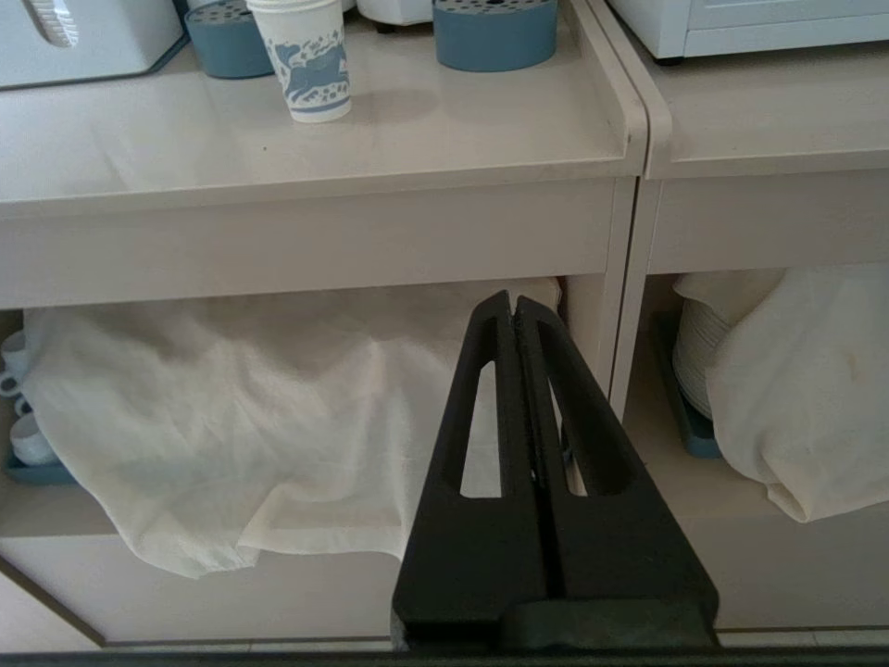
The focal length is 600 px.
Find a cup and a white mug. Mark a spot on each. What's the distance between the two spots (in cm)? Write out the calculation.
Cup: at (30, 443), depth ~ 82.2 cm
White mug: at (13, 350), depth ~ 82.7 cm
Gap across the image ~ 13.0 cm
Depth gap = 82.7 - 82.2 = 0.5 cm
Straight-line distance = sqrt(gap across the image**2 + depth gap**2) = sqrt(13.0**2 + 0.5**2) = 13.0 cm
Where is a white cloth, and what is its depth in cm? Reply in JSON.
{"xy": [240, 410], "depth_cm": 74.4}
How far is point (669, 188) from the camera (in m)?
0.43
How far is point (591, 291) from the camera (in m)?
0.56
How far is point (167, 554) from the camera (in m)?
0.79
